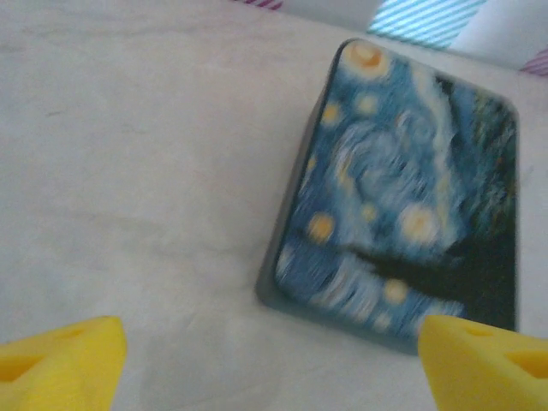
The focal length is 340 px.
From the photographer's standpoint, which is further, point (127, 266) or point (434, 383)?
point (127, 266)

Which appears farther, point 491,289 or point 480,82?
point 480,82

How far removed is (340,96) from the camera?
0.640 feet

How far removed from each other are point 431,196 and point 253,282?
0.122m

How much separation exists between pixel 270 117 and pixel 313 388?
19.9cm

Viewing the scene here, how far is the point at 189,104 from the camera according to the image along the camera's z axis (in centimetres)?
26.5

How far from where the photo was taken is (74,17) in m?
0.275

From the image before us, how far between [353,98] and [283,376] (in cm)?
17.5

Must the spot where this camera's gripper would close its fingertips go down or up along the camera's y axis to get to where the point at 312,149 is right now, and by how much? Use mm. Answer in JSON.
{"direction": "up", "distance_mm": 66}

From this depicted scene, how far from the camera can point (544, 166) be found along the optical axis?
0.311 m

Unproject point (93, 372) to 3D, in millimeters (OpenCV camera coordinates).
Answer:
(-41, 39, 78)

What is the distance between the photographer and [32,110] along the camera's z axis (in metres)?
0.240

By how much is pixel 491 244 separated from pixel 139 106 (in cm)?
25.2

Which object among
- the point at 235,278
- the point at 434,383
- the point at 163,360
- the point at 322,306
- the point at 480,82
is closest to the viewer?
the point at 434,383

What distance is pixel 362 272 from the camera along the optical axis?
16.2 cm

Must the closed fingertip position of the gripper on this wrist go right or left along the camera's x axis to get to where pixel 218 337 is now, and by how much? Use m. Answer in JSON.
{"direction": "left", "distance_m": 0.032}

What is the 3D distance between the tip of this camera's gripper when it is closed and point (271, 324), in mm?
132

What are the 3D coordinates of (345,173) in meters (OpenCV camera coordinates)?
(0.040, -0.018, 0.178)

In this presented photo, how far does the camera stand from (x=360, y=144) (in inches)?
7.34

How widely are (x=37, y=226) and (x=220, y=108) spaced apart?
0.153 meters

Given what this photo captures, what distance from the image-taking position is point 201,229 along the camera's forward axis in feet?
0.761

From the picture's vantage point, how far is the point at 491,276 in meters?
0.174

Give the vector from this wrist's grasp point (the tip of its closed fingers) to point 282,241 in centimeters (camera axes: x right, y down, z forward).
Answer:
(0.5, -1.8, 6.8)

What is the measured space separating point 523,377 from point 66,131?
0.903ft

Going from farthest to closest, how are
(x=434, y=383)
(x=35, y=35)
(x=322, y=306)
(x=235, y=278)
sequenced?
(x=35, y=35), (x=235, y=278), (x=322, y=306), (x=434, y=383)

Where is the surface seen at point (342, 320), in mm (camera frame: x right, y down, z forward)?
(34, 53, 156)

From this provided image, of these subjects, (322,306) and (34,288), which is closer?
(322,306)
